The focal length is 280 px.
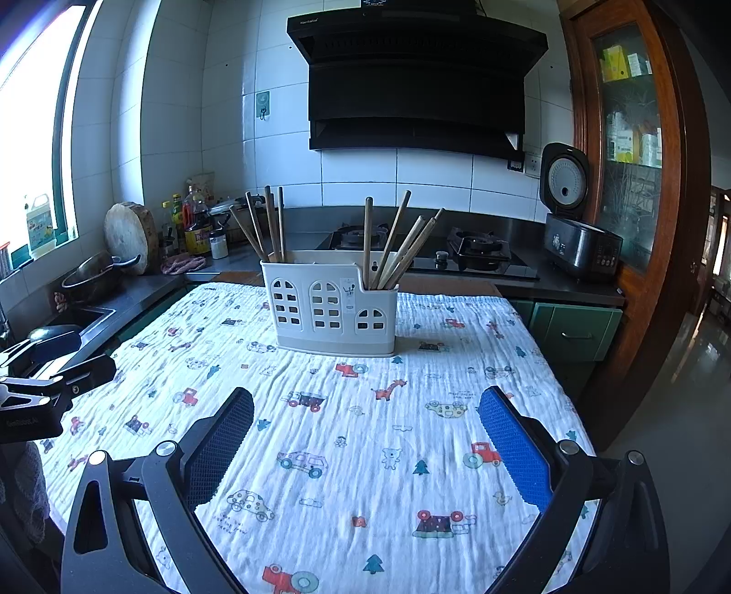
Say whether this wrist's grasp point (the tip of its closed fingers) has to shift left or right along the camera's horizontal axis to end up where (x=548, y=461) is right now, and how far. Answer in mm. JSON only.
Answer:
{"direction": "right", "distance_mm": 50}

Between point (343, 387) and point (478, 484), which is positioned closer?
point (478, 484)

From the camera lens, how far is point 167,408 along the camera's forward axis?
29.8 cm

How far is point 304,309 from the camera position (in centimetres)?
39.3

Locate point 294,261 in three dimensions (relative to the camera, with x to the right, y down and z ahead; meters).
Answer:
(-0.108, -0.078, 0.423)

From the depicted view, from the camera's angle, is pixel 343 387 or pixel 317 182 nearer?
pixel 343 387

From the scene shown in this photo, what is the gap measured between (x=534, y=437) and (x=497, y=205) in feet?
4.141

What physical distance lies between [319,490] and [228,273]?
0.712m

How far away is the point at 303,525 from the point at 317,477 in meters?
0.055

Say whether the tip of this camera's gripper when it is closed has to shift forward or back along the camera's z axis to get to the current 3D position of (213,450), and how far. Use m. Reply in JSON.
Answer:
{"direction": "back", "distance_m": 0.057}

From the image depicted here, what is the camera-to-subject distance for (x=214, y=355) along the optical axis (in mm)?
410

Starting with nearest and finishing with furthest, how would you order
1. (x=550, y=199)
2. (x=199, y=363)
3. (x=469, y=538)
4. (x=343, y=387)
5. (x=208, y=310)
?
(x=469, y=538)
(x=343, y=387)
(x=199, y=363)
(x=208, y=310)
(x=550, y=199)

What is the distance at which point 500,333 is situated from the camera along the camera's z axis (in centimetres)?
46.6

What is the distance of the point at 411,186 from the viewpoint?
111.3 cm

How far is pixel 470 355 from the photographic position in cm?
41.7

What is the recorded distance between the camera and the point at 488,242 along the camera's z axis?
92.7cm

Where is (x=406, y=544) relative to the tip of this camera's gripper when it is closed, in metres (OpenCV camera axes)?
(0.034, 0.159, 0.044)

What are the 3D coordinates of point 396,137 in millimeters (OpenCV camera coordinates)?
(129, -694, 969)

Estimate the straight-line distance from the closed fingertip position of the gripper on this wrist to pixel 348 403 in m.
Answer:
0.213

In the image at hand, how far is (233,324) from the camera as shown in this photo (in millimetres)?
500

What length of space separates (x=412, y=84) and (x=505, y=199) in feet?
2.091

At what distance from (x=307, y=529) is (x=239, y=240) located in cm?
115.2

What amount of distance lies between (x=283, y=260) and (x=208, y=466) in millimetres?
379

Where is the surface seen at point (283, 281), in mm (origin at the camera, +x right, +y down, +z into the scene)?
(-113, -42, 379)

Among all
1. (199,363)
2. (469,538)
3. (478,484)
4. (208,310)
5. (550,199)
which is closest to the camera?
(469,538)

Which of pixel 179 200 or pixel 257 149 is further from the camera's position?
pixel 257 149

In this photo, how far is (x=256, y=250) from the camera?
365 mm
